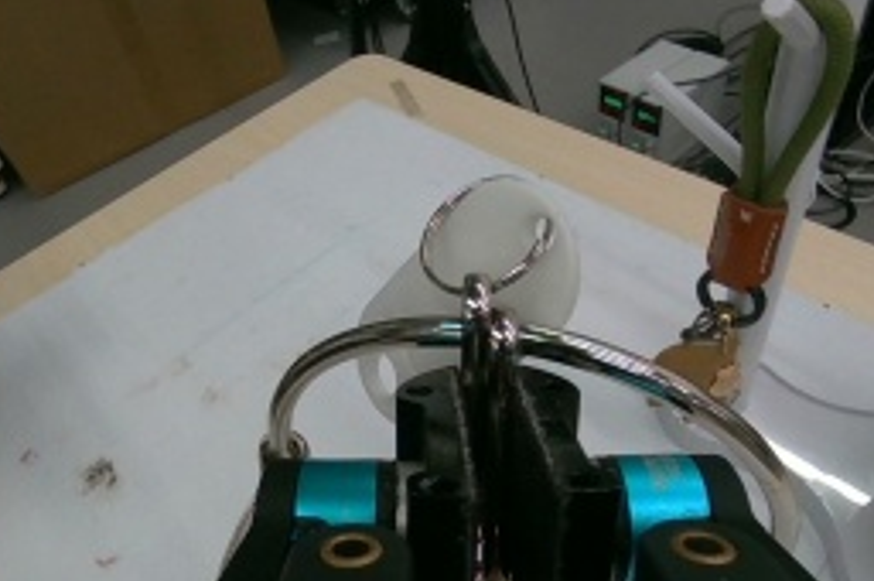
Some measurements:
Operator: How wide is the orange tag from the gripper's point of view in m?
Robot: 0.019 m
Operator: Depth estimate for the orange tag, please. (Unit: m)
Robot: 0.254 m
